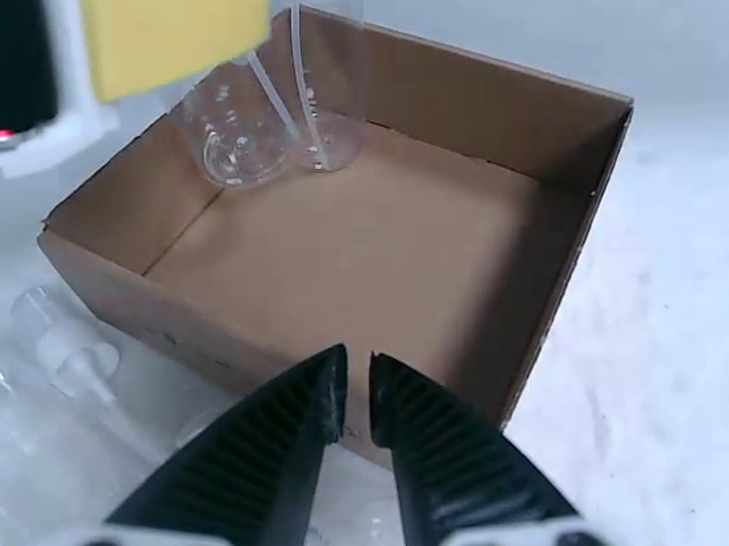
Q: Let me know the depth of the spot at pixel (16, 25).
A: The spot at pixel (16, 25) sits about 11.4 cm away.
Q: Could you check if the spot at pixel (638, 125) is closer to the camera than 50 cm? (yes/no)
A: yes
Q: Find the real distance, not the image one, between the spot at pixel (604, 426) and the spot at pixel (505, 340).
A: It's about 4.5 cm.
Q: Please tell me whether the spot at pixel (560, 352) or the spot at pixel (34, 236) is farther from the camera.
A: The spot at pixel (34, 236) is deeper.
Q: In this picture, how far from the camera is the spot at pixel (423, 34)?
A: Maybe 33.6 cm.
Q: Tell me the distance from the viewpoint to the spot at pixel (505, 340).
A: Looks like 22.2 cm.
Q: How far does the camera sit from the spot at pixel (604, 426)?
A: About 20.3 cm from the camera.
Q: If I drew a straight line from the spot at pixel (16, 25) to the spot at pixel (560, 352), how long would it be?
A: ~19.1 cm
